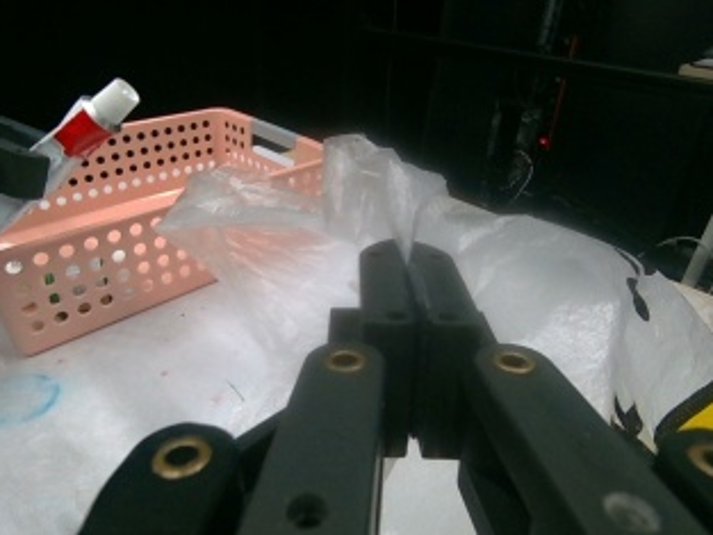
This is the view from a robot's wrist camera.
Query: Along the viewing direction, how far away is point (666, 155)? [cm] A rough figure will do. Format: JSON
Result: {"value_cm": 151}
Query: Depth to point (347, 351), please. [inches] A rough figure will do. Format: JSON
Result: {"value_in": 3}
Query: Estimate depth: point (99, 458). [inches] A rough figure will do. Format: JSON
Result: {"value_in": 10}
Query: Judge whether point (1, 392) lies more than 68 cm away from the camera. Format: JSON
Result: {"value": false}
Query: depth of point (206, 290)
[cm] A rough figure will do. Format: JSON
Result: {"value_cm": 40}
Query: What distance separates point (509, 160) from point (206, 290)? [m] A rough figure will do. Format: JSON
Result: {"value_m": 1.73}
